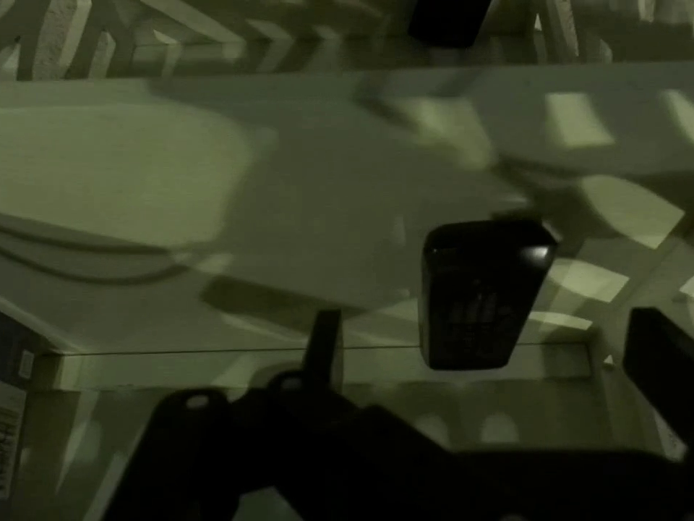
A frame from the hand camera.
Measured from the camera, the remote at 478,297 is 233 mm away.
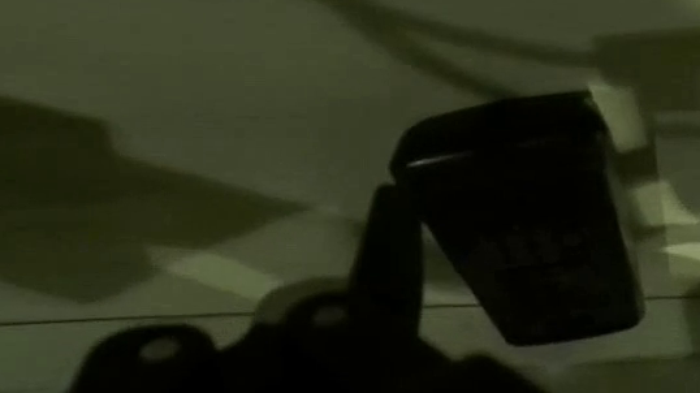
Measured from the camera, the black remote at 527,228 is 258 mm away.
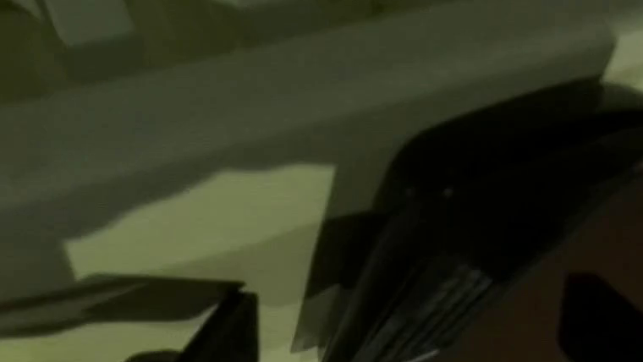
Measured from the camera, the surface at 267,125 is 100 mm away.
